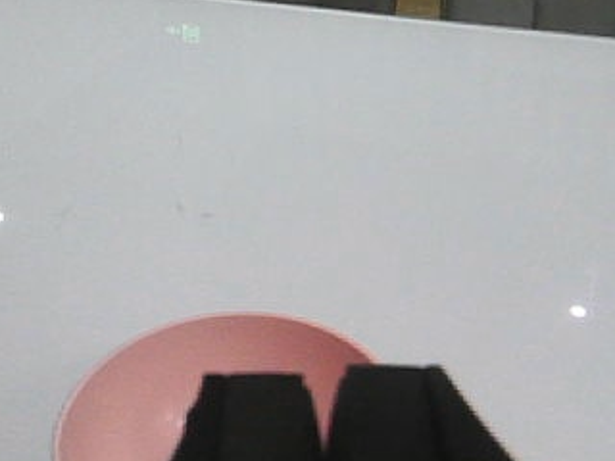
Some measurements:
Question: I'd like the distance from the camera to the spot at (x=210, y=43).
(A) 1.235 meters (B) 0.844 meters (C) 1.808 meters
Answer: B

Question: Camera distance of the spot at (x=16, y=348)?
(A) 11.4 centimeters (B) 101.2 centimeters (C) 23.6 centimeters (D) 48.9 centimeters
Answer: D

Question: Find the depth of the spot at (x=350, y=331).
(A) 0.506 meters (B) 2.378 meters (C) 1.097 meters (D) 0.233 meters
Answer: A

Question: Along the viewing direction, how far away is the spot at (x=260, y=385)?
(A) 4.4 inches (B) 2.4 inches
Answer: A

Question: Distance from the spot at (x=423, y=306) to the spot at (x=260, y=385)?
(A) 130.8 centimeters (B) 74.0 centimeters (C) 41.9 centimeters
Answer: C

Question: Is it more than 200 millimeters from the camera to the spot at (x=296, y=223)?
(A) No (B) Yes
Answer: B

